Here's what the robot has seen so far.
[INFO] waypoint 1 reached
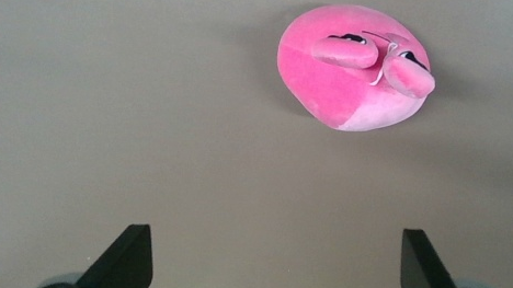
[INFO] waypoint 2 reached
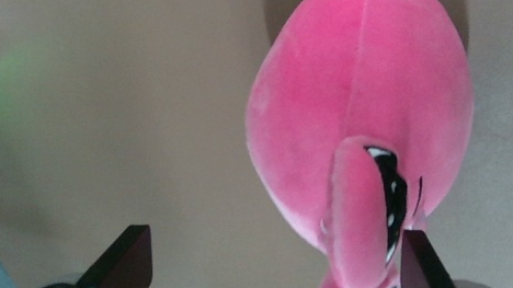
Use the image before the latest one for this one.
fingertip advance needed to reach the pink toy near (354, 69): 27.5 cm
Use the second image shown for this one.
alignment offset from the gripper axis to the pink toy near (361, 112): 3.7 cm right, then 5.1 cm up
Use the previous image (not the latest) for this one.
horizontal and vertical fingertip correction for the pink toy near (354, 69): 6.2 cm right, then 6.4 cm up
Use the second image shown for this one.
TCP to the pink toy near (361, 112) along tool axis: 3.6 cm
